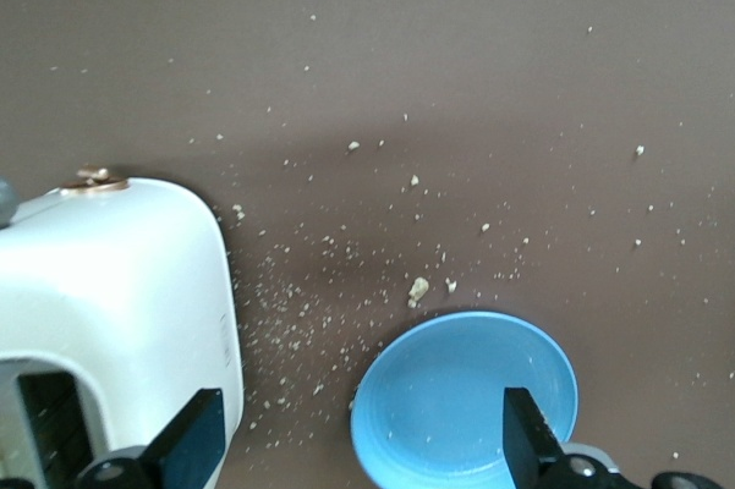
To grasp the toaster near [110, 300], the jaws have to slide left.
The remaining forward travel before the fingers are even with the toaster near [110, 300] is 4.8 centimeters.
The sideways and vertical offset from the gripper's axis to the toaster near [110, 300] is 11.8 centimeters to the left and 2.2 centimeters up.
